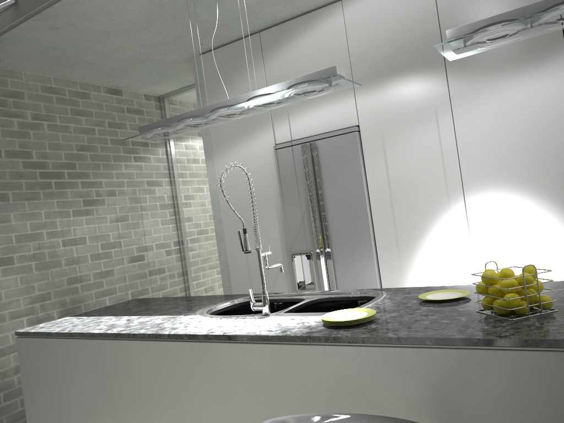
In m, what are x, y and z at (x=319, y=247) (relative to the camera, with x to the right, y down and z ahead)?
(0.30, 0.28, 3.83)

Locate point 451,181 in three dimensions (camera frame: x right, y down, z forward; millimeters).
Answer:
(1156, -205, 3332)

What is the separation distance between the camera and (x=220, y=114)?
2709mm

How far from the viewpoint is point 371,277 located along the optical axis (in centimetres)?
364

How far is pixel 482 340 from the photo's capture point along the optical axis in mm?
1477

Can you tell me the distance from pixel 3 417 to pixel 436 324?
3605mm

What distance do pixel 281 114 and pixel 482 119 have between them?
1562mm

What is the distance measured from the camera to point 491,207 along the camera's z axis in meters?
3.21

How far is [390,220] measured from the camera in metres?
3.58

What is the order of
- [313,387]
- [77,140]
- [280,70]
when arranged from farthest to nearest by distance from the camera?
[77,140] → [280,70] → [313,387]

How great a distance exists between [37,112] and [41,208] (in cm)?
86

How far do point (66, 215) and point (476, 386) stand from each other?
12.9 ft

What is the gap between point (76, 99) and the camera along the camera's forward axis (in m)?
4.69

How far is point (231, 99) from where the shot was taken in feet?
8.91

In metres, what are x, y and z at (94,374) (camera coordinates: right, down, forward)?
(-0.95, 0.83, 2.48)

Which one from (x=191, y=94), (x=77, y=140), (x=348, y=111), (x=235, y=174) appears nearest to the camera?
(x=348, y=111)

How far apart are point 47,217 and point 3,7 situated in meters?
1.77

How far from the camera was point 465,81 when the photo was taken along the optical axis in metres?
3.24

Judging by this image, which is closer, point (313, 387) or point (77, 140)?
point (313, 387)

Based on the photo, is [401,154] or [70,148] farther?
[70,148]

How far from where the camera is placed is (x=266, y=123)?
4096 mm

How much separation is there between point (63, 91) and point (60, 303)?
1.96m
